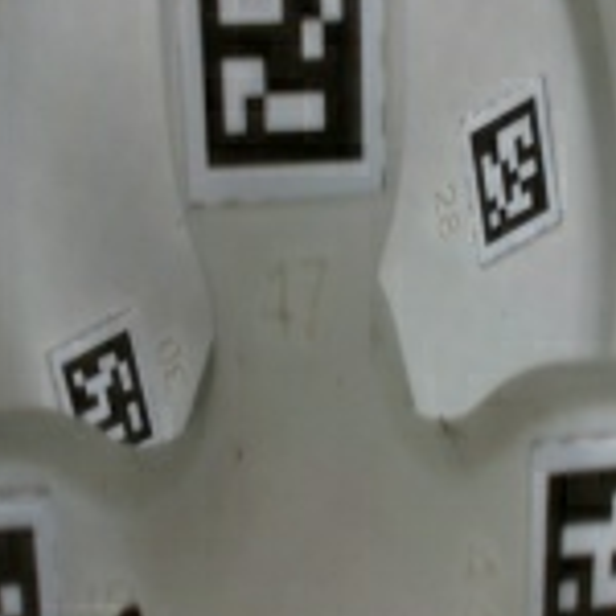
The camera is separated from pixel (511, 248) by 194 millimeters.
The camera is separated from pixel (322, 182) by 82 millimeters.
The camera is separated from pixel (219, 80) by 81 millimeters.
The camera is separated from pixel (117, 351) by 199 millimeters.
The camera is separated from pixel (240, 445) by 85 millimeters.
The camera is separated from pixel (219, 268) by 84 millimeters.
